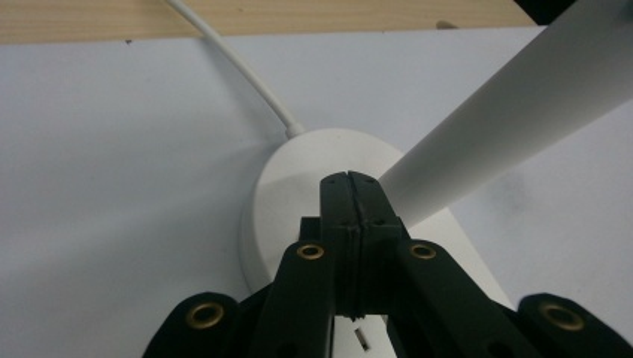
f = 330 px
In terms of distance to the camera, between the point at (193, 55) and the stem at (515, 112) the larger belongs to the point at (193, 55).
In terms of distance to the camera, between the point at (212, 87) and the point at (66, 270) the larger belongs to the point at (212, 87).
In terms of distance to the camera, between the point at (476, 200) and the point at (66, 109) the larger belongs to the point at (476, 200).
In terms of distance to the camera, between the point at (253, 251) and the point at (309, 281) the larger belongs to the point at (253, 251).
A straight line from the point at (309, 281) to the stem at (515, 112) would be 5.8cm long.
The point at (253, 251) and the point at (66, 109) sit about 10.9cm from each other.
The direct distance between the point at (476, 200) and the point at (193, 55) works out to 20.4cm.
